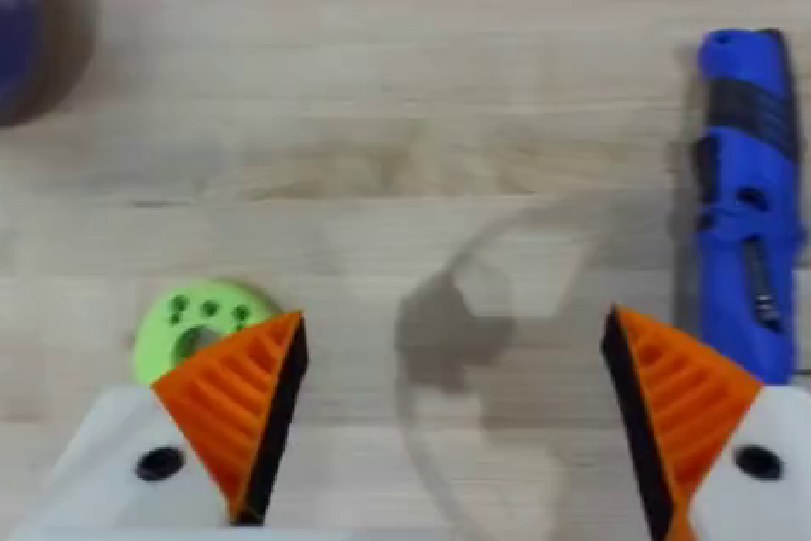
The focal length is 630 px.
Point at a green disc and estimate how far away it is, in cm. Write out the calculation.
Location: (205, 309)
Endpoints: (134, 352), (246, 290)
Size in the image = √((246 − 134)² + (352 − 290)²) = 128 px
Physical size ≈ 7.8 cm
Depth = focal length × physical size / size in the image = 630 × 7.8 / 128 = 38.4 cm
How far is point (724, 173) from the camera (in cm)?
32.0
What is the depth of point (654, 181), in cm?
35.8
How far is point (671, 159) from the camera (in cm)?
35.6
